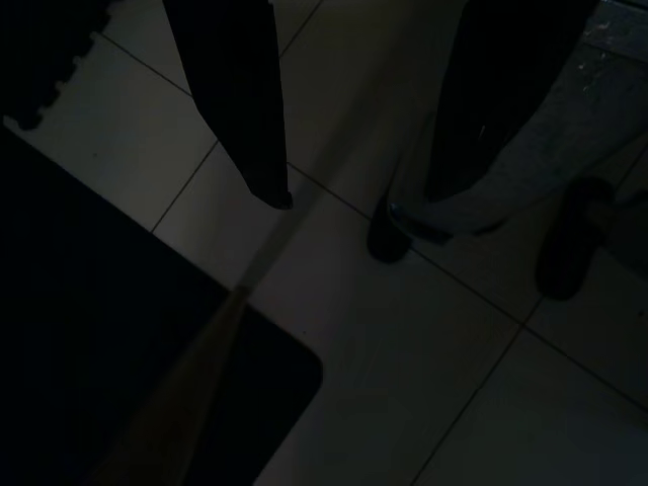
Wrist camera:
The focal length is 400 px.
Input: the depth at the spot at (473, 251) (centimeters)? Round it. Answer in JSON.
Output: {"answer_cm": 63}
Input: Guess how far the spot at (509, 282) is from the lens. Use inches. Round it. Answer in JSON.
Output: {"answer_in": 25}
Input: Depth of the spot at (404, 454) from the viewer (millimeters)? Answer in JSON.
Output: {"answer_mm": 627}
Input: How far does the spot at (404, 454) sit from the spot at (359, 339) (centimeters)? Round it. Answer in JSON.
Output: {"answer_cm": 19}
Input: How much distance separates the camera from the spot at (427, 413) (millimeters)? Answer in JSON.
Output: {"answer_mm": 626}
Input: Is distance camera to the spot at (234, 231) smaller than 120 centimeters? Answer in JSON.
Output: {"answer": true}
